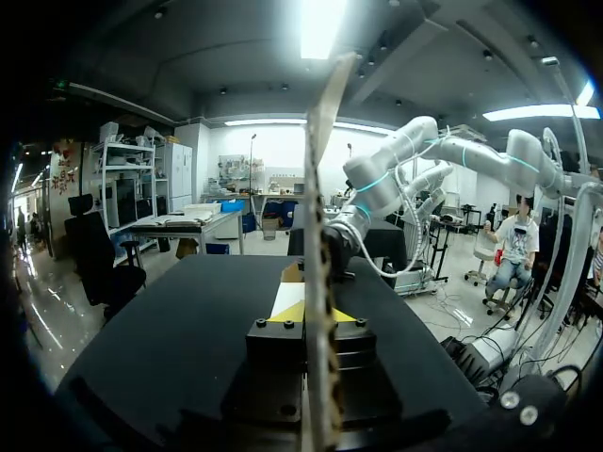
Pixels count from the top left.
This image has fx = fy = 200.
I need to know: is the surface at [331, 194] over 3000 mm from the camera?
yes
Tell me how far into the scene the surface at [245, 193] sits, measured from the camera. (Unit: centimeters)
430.4 cm
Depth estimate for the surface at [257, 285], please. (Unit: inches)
19.9 in
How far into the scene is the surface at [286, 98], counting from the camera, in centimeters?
372.7 cm
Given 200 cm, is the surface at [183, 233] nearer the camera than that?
yes
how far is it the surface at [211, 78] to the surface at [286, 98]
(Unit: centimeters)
178.4 cm
